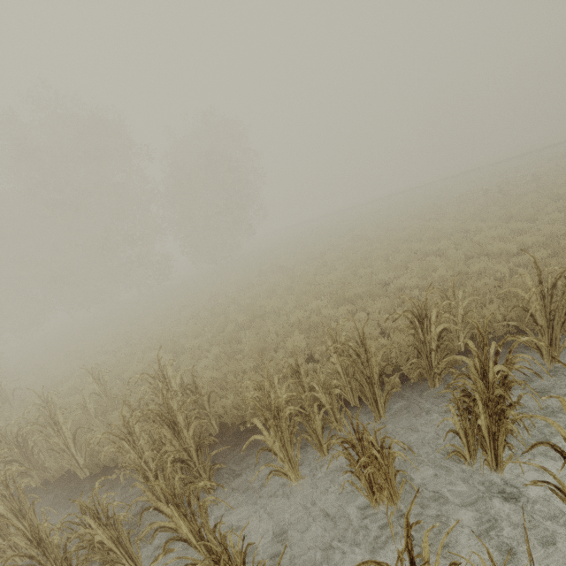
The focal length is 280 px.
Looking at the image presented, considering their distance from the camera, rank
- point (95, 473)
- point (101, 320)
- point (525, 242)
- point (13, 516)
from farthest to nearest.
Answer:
point (101, 320), point (525, 242), point (95, 473), point (13, 516)

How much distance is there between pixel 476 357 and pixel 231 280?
56.6ft

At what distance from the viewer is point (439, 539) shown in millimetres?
3178

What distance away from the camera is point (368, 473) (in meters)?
3.46

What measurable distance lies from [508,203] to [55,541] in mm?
17703

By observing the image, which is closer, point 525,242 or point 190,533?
point 190,533

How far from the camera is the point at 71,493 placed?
5715mm

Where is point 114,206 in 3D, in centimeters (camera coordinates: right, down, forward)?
(-1406, -639, 2362)

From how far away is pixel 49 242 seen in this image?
25.8 meters

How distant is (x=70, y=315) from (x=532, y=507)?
34896mm

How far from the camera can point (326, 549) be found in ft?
11.2

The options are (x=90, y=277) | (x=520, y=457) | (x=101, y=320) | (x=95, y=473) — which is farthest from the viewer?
(x=90, y=277)

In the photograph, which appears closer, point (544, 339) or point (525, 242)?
point (544, 339)

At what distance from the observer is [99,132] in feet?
73.4

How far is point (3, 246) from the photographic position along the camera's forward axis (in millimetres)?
22922

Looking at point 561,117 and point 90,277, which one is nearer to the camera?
point 90,277

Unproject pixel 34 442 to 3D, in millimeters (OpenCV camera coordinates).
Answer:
(-6172, 3957, 7016)

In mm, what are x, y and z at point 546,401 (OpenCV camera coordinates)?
(3940, 1768, 4238)

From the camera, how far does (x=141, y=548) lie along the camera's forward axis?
13.7 feet

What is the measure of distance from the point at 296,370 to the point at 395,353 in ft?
7.68

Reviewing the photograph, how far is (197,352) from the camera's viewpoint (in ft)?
32.2

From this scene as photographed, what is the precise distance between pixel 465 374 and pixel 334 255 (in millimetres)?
12546

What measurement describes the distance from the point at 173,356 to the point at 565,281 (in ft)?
34.8
